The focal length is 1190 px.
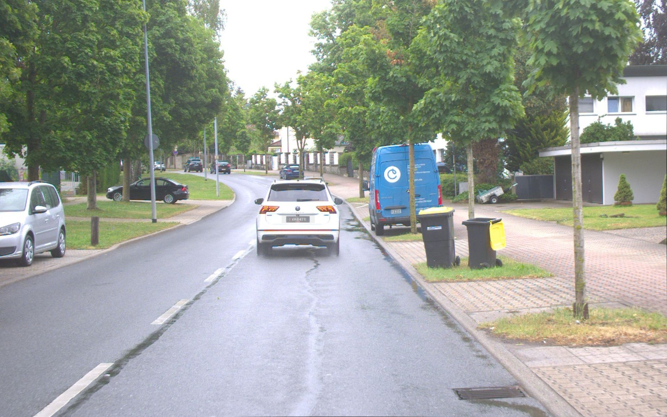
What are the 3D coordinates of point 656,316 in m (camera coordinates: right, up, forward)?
(3.42, -1.17, 12.51)

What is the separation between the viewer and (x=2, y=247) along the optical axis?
65.6 ft

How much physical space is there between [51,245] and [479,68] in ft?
30.6

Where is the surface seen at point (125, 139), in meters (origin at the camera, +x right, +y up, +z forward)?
(-7.29, 2.29, 42.16)

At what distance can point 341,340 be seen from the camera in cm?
1209

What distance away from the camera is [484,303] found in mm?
15247

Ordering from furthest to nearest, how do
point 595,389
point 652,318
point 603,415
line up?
point 652,318, point 595,389, point 603,415

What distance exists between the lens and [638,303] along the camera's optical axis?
14.4 m

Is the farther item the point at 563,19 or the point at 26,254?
the point at 26,254

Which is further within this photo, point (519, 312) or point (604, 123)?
point (604, 123)

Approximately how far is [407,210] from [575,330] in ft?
73.6

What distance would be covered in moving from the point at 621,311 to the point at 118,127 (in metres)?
29.0

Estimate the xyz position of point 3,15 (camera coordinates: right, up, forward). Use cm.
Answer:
(-525, 301, 1905)

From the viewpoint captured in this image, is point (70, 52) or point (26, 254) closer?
point (26, 254)

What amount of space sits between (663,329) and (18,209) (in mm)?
15141

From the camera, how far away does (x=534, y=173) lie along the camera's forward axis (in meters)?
68.4

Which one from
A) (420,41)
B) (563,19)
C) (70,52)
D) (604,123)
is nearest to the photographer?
(563,19)

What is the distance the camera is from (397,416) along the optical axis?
807 centimetres

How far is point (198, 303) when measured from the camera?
624 inches

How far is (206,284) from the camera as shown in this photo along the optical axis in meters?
19.2

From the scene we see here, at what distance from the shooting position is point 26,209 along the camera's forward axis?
922 inches

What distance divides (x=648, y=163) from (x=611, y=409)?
43878 millimetres

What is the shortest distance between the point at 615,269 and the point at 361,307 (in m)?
5.56
